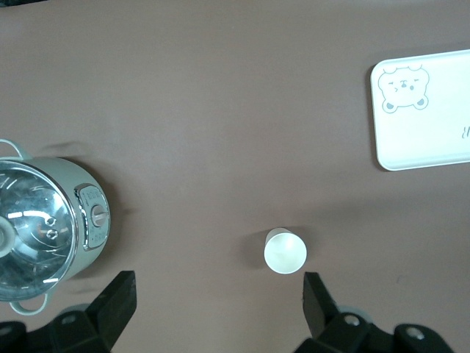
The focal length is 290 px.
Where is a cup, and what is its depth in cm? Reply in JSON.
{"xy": [284, 249], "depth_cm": 51.5}
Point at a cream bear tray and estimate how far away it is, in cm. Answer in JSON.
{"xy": [420, 92], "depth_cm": 57.1}
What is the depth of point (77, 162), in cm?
59.8
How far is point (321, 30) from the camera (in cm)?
56.9
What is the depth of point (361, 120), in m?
0.579
